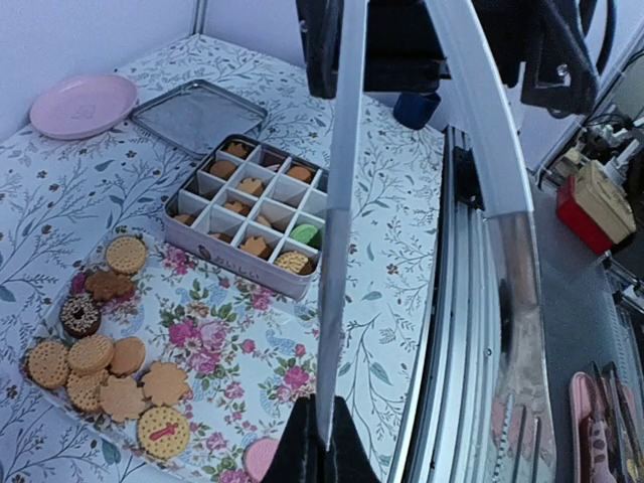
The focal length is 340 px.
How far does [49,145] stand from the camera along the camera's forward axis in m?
0.410

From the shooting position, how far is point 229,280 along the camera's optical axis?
36.4 centimetres

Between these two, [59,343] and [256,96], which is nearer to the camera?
[59,343]

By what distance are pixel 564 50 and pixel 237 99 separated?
590mm

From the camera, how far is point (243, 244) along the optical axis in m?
0.368

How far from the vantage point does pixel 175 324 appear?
32.1 cm

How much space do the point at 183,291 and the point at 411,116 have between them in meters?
0.600

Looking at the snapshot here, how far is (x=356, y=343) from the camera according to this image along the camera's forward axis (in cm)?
37.3

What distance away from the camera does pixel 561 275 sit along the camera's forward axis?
574 millimetres

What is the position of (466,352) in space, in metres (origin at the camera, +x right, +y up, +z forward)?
(0.192, -0.151, 0.403)

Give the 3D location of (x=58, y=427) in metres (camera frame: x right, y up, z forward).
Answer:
(-0.240, -0.176, 0.220)

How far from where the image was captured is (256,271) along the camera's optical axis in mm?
351

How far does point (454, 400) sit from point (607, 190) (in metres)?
0.715

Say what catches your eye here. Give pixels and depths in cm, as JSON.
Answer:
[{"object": "cookies", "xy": [101, 362], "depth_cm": 24.8}, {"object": "divided box", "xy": [230, 257], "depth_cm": 34.9}, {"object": "floral tray", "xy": [230, 342], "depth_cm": 32.8}]

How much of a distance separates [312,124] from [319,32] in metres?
0.535

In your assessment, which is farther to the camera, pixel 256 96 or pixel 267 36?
pixel 267 36

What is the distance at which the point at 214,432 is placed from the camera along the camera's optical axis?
26.8 centimetres

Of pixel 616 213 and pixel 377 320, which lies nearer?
pixel 377 320
